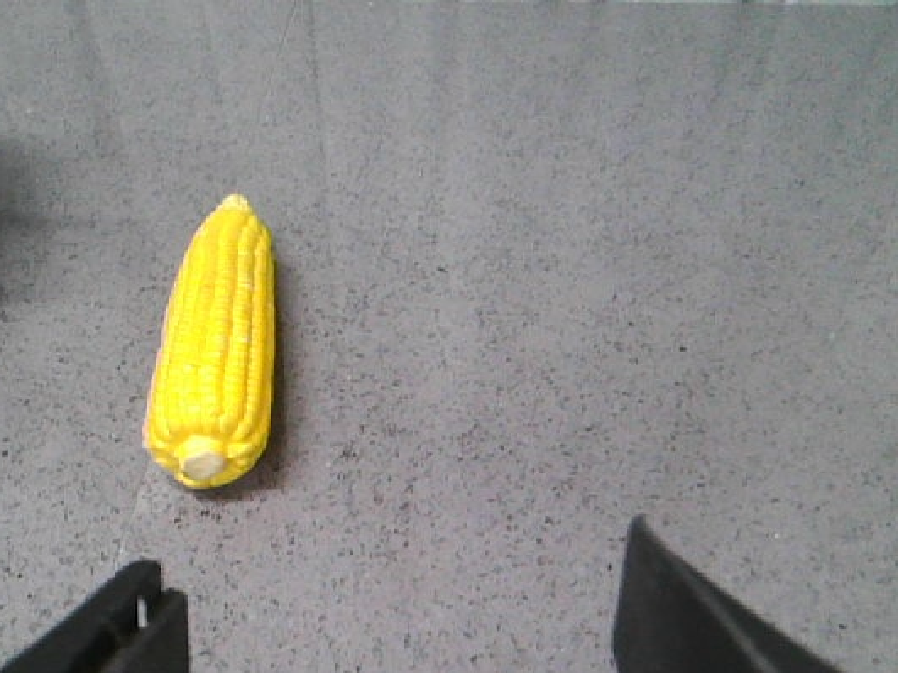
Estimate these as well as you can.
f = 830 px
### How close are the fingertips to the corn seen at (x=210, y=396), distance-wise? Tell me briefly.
Looks like 0.211 meters.

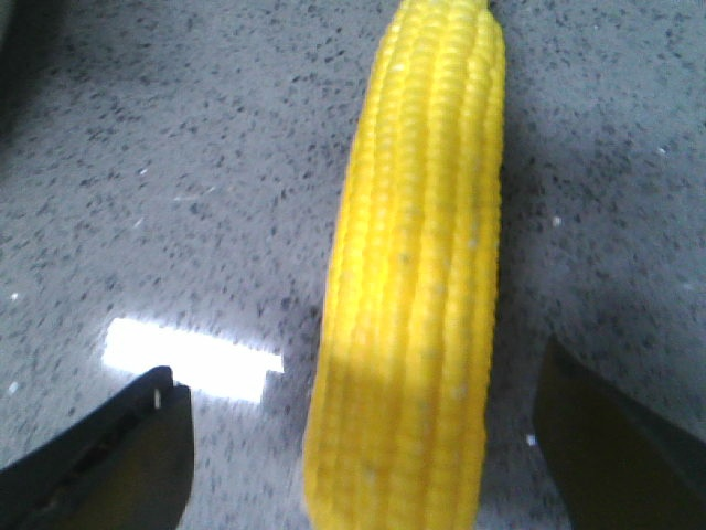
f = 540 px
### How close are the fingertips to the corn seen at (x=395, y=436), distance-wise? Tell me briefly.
Looks like 0.027 meters.

